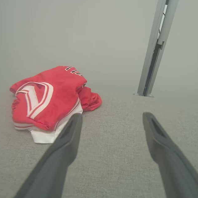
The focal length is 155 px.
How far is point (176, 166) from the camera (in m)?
0.07
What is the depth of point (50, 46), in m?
0.71
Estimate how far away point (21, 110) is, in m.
0.29
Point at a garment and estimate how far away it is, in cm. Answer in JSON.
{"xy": [47, 103], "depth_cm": 29.6}
